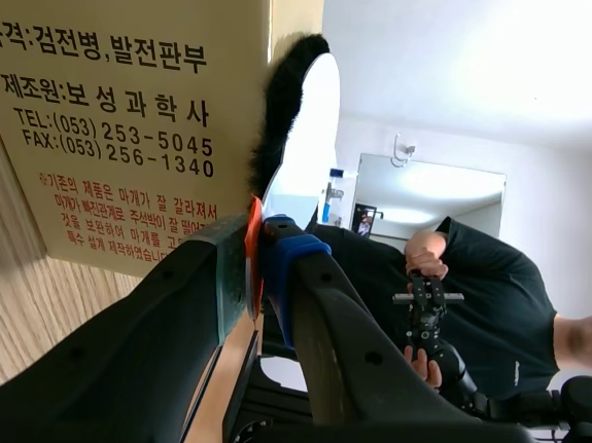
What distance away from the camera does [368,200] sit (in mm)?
2964

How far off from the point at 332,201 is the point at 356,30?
1.111 m

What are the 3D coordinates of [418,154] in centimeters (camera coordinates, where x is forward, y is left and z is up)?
(246.9, -75.3, 41.2)

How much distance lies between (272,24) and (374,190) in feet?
9.200

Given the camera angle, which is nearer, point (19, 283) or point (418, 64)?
point (19, 283)

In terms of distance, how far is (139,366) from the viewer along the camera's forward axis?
6.7 centimetres

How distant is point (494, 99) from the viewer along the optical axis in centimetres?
195.2

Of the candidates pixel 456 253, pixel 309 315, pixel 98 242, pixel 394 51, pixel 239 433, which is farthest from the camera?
pixel 394 51

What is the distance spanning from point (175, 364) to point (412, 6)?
1.682 m

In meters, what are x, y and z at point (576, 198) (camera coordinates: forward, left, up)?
(2.293, -1.617, 0.131)

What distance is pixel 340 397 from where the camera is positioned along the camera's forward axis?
0.209 ft

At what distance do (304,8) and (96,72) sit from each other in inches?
2.90

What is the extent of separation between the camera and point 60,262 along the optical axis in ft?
0.645

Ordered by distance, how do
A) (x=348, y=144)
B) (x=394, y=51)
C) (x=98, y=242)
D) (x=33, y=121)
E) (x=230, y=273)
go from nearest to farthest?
(x=230, y=273) < (x=33, y=121) < (x=98, y=242) < (x=394, y=51) < (x=348, y=144)

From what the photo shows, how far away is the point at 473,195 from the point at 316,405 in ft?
9.293

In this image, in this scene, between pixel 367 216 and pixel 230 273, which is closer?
pixel 230 273

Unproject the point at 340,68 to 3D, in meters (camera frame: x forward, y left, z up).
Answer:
(1.986, -0.219, 0.760)

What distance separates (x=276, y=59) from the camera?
117 mm

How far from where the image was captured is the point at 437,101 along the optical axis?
2.096m

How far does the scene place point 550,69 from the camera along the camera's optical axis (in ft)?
5.388

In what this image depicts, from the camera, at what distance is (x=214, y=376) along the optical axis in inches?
20.65

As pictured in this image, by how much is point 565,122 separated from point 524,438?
2.433 metres
